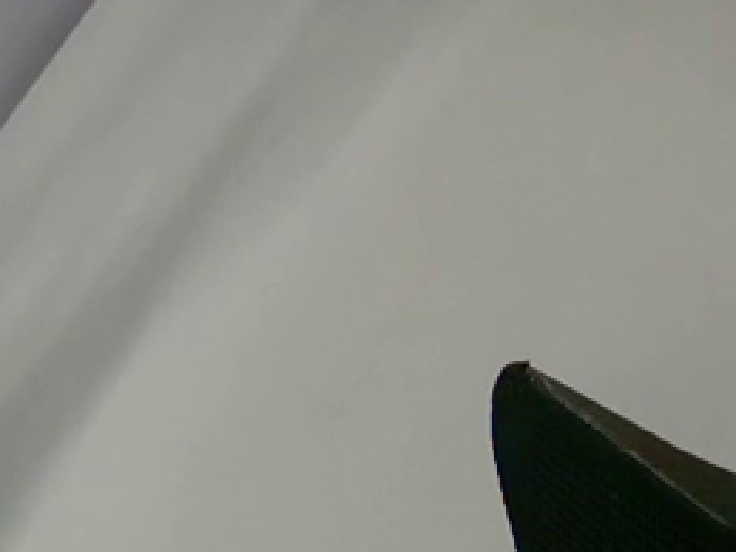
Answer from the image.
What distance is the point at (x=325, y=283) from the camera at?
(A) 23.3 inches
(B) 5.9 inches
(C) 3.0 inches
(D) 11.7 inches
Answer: A
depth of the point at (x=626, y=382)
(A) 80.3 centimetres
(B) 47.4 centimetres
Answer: B
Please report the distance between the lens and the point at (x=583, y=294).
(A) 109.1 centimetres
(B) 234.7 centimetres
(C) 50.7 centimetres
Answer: C
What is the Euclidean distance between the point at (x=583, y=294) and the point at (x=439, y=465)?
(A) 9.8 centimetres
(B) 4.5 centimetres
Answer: A
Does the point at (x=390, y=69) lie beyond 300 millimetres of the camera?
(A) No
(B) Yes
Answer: B
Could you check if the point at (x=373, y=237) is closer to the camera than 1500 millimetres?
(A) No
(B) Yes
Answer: B
